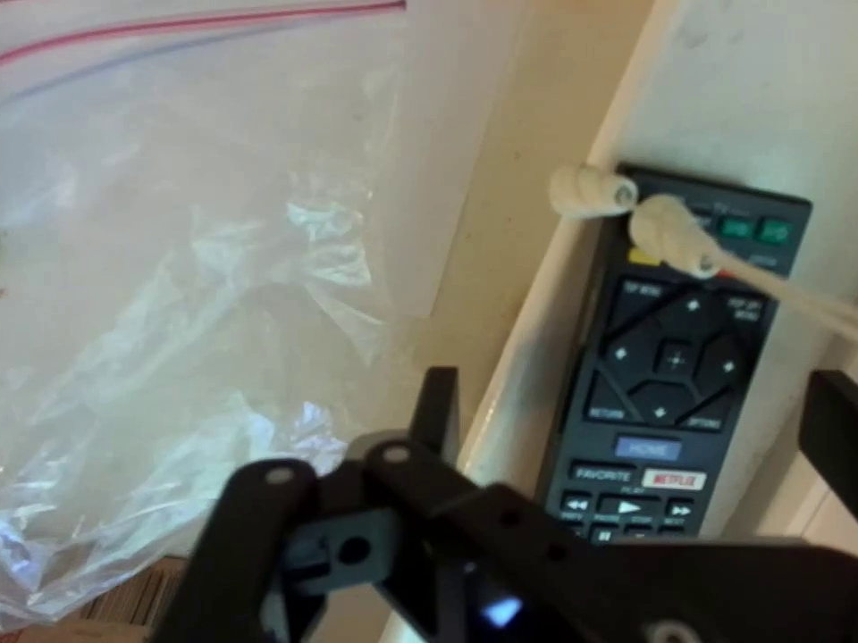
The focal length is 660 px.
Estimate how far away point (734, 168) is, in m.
0.157
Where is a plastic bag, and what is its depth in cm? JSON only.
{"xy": [154, 354], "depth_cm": 21.2}
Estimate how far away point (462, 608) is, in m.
0.100
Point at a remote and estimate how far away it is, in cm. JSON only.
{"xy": [674, 333], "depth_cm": 14.9}
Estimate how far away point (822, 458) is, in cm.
15.0
